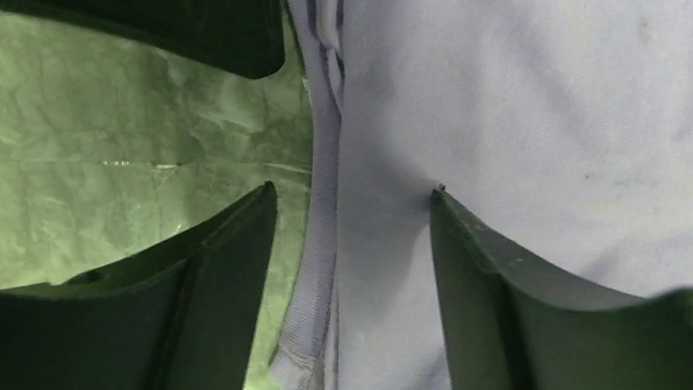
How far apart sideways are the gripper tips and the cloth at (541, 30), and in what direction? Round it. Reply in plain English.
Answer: 7 cm to the right to line up with the cloth at (541, 30).
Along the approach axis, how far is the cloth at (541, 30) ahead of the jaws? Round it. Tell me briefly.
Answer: Around 5 cm forward.
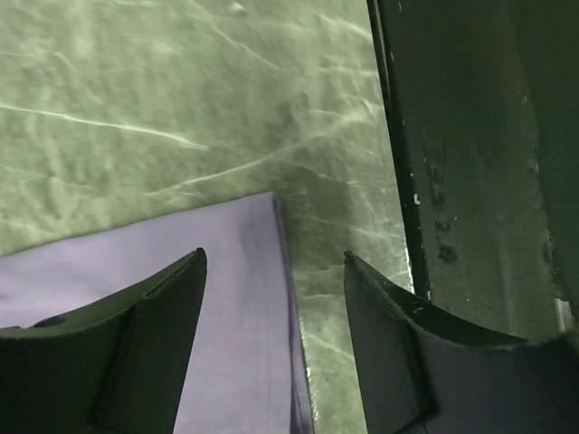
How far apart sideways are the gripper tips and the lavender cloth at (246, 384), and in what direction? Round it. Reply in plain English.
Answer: 2 cm to the left to line up with the lavender cloth at (246, 384).
